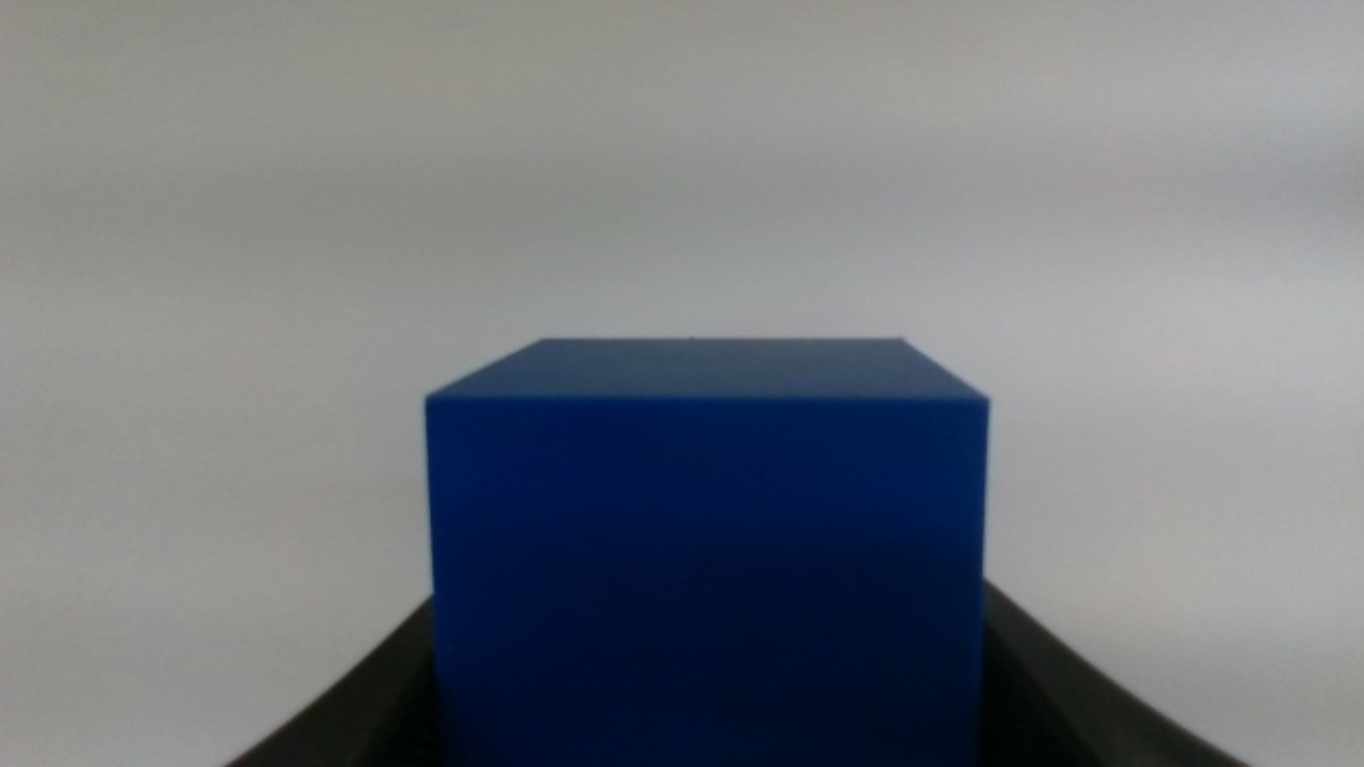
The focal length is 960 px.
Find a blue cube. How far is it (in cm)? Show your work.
Location: (708, 497)
Edges: (433, 552), (981, 552)
Span in pixels = 981 - 433 = 548 px
Real span: about 5.2 cm
Depth = focal length * real span / span in pixels = 960 * 5.2 / 548 = 9.1 cm
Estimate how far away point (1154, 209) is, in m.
0.254
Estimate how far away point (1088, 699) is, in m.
0.084
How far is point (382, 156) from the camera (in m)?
0.279
